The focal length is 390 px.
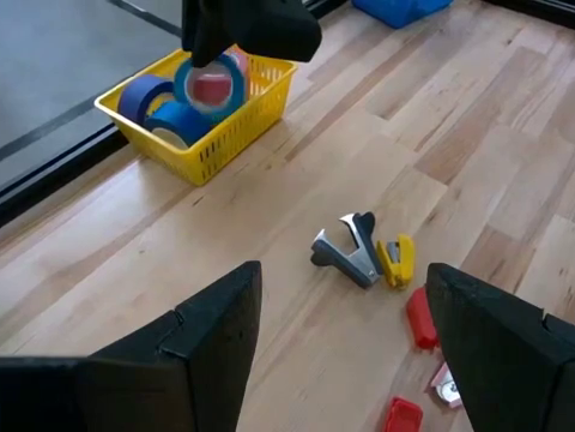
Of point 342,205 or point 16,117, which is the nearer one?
point 342,205

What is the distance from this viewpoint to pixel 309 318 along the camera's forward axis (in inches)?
10.93

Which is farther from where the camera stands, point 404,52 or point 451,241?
point 404,52

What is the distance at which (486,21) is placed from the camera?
530 millimetres

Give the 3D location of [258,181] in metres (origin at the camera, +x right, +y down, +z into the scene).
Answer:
(-0.026, -0.031, 0.357)

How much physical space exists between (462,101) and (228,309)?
43.1 cm

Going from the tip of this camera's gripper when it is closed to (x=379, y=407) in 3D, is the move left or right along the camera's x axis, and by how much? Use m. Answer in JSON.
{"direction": "right", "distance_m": 0.041}

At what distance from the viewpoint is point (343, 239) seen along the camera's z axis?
1.041 feet

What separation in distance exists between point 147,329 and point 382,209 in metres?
0.288

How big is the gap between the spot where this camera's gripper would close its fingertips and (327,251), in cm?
17.6

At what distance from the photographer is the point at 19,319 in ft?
0.928

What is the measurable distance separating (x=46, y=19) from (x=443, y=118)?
2.662 metres

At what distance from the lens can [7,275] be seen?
305mm

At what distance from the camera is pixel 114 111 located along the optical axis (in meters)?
0.351

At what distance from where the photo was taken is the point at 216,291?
86mm

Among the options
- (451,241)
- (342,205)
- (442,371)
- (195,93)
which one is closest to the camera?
(442,371)

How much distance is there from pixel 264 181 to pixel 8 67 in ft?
7.493

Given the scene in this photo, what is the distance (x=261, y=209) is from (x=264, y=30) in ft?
0.489

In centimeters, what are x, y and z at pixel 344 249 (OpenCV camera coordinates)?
(4.6, 2.7, 31.2)

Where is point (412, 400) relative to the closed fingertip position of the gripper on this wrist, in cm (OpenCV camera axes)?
(6.4, 9.8, 13.3)

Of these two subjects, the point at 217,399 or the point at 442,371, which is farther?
the point at 442,371

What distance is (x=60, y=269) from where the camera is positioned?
307 mm

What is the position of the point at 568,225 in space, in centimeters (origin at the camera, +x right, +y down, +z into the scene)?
(24.4, 0.8, 32.0)

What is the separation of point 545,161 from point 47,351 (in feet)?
1.479

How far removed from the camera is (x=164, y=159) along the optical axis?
339 millimetres

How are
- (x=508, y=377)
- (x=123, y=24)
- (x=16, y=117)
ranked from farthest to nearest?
(x=123, y=24) → (x=16, y=117) → (x=508, y=377)

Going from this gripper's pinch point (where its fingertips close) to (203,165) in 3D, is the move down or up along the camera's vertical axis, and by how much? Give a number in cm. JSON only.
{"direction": "up", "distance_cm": 6.3}
